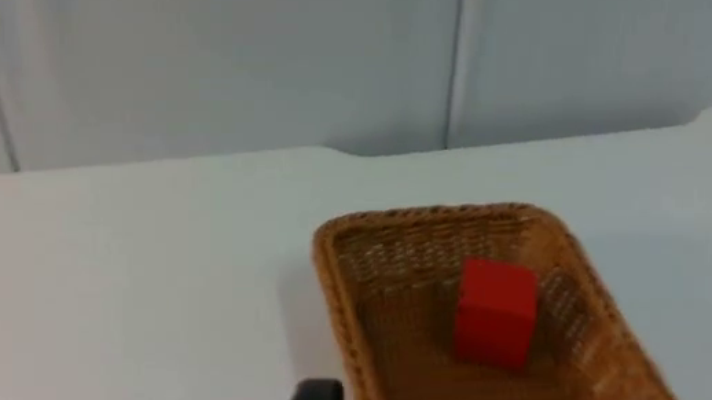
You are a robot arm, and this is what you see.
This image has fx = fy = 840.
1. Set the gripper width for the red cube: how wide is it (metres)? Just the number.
0.050
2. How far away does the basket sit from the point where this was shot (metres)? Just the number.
0.537
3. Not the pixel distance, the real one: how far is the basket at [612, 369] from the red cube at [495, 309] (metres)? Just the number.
0.082
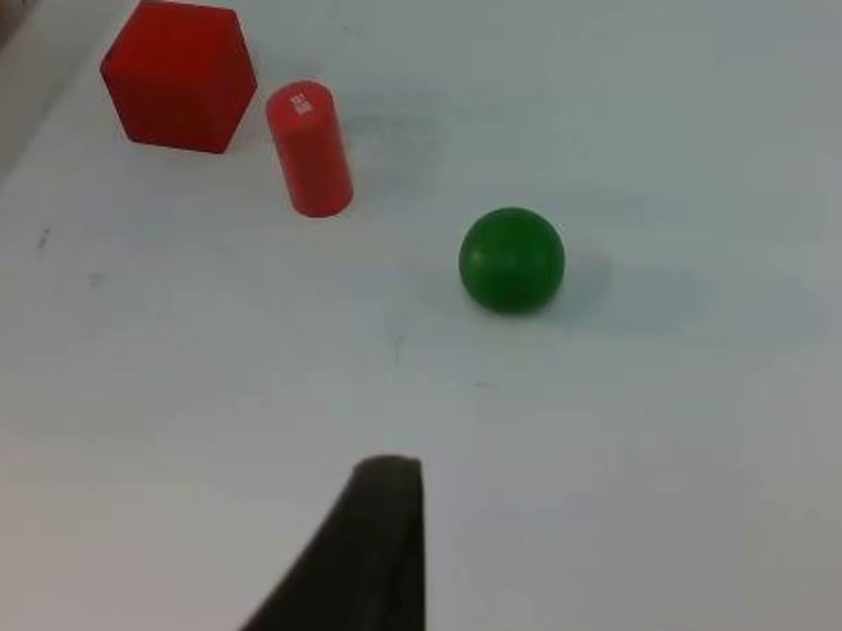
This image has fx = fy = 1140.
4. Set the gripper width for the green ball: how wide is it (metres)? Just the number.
0.042
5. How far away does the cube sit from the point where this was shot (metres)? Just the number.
0.508
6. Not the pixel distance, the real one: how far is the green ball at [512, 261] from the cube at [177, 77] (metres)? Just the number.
0.176
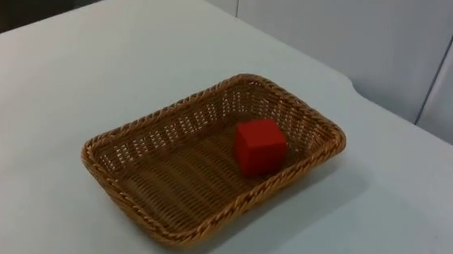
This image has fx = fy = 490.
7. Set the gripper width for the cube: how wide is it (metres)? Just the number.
0.072
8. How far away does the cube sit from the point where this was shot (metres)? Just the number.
0.602
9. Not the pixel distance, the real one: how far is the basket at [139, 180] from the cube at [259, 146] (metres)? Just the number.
0.158
